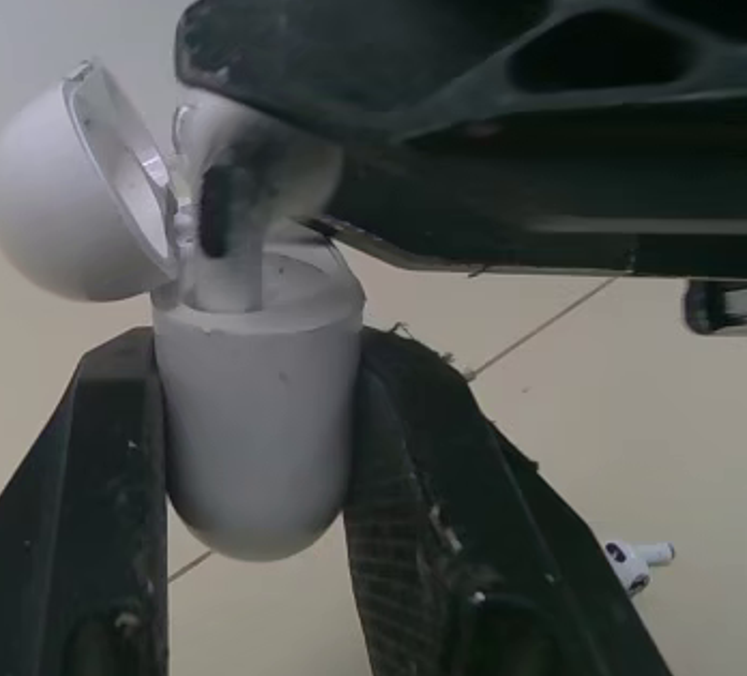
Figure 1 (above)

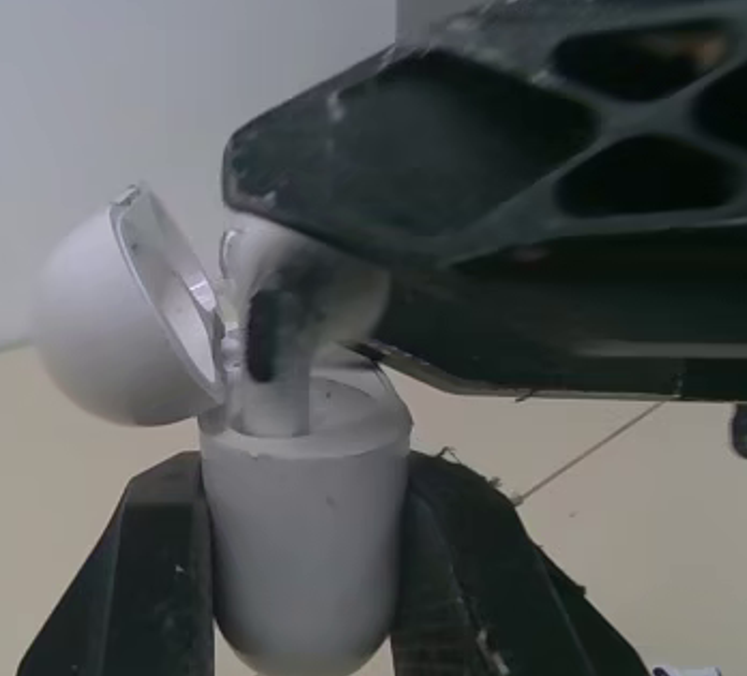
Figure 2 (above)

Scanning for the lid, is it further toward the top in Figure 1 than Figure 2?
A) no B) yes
B
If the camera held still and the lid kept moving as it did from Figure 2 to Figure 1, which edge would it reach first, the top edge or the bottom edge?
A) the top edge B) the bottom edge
A
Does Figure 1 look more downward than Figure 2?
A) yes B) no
A
